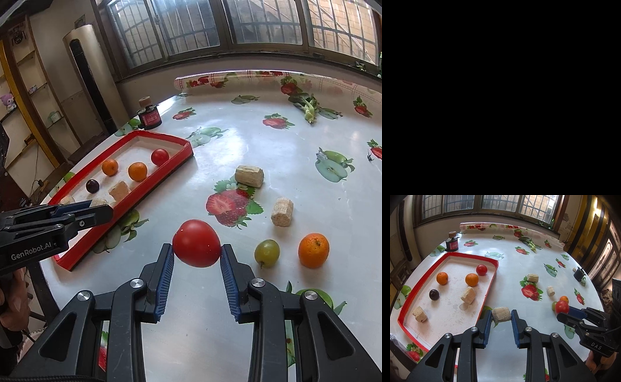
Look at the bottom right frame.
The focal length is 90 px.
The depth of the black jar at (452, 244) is 30.6 centimetres.
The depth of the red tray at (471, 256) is 27.7 centimetres.
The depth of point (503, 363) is 12.8 centimetres.
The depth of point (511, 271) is 29.5 centimetres.
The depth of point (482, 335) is 7.3 centimetres.
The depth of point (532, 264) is 35.2 centimetres.
